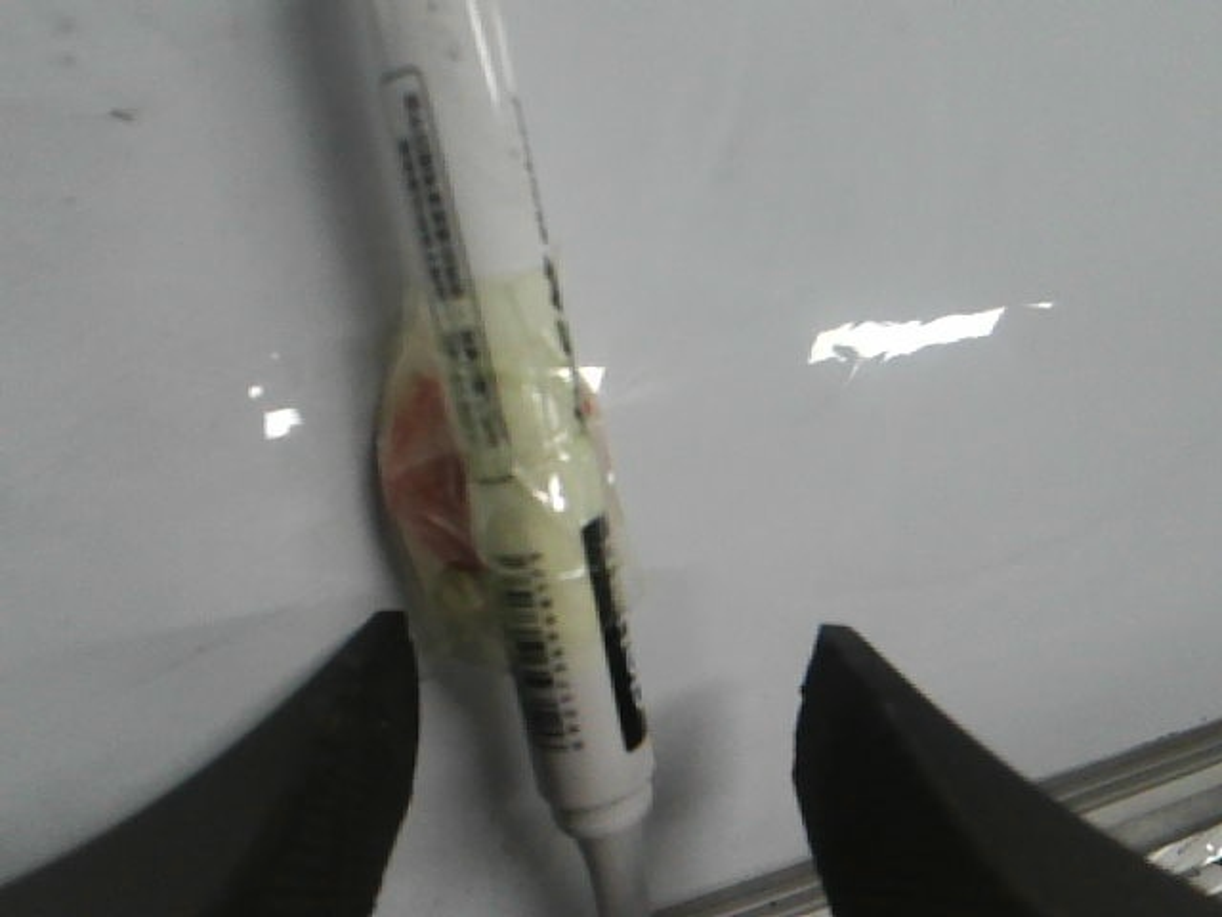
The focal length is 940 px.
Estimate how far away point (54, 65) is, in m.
0.10
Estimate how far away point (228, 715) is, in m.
0.11
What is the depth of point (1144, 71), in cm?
16.0
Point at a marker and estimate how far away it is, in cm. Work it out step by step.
Pixel: (482, 272)
Opposite edges: (462, 468), (590, 439)
Span in pixels = sqrt((590 - 462)^2 + (468 - 439)^2) = 131 px
Actual span ≈ 1.5 cm
Distance = focal length * actual span / span in pixels = 940 * 1.5 / 131 = 10.8 cm
